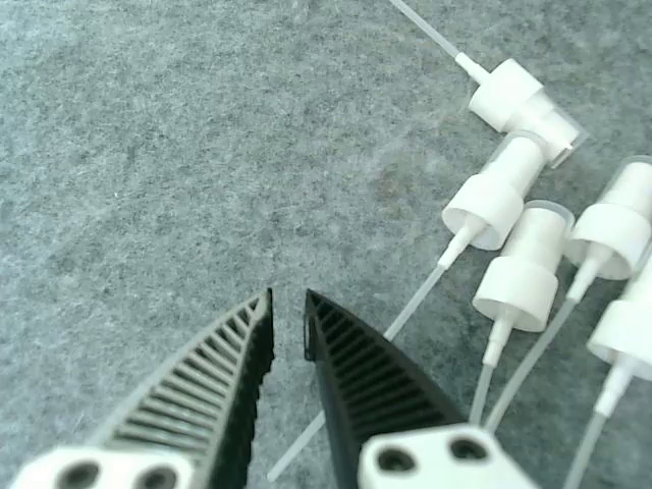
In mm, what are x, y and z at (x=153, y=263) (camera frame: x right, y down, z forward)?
(-62, 5, 167)

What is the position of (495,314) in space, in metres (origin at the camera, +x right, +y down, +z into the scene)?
(0.054, 0.021, 0.145)

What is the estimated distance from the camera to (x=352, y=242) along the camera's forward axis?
0.540 ft

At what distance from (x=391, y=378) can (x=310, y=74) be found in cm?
13.5

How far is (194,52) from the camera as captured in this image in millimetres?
194

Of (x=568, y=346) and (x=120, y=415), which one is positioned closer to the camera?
(x=120, y=415)

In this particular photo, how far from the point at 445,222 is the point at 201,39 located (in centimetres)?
12.9

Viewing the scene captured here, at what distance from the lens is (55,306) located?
0.165 meters

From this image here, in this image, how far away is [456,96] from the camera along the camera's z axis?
0.179m

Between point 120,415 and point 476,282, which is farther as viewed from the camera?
point 476,282

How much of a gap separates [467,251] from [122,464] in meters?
0.125

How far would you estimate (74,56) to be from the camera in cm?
19.8

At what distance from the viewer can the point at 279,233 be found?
16.7 centimetres

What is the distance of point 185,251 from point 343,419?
4.04 inches

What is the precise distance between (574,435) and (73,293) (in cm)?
17.4

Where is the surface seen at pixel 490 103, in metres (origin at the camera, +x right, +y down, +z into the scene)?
(0.061, -0.054, 0.171)

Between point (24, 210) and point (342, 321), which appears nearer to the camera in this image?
point (342, 321)

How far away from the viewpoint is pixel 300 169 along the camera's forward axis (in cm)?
17.5

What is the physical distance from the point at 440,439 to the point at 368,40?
164 mm

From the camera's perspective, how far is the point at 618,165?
6.55 inches

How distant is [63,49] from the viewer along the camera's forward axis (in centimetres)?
19.9
